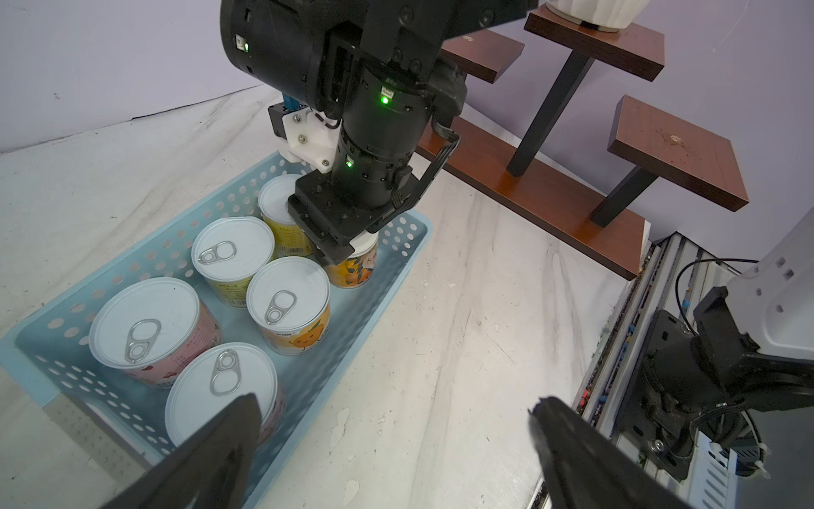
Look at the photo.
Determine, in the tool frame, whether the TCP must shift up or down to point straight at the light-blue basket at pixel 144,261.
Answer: Down.
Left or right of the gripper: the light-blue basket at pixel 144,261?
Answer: Left.
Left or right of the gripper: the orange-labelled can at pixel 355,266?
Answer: Left.
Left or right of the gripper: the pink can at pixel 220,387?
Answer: Left.
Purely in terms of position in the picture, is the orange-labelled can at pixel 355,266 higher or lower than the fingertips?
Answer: Higher.
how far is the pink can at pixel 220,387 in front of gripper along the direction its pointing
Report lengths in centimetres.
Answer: 9.1 centimetres.
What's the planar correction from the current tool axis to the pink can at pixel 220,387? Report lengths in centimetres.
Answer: 13.9 centimetres to the left, 10.1 centimetres down.
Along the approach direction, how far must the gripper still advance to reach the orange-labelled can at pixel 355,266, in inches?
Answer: 8.4 inches.
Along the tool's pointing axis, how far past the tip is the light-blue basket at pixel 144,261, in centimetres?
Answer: 16.5 centimetres.
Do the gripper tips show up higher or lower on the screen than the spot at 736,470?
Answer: Higher.
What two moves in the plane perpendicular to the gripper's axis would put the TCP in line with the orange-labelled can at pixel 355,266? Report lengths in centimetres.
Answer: 4.9 centimetres to the left, 6.9 centimetres down.
